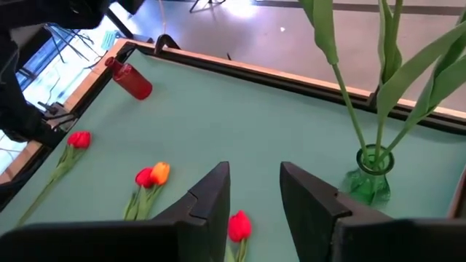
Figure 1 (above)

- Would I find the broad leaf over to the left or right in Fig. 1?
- right
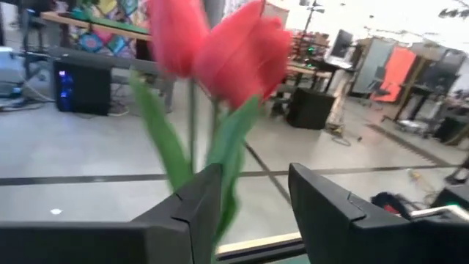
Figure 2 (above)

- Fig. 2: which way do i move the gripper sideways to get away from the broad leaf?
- right
